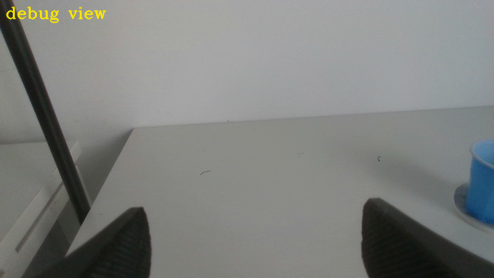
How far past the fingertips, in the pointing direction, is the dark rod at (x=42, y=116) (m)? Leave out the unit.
0.263
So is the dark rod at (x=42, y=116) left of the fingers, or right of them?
left
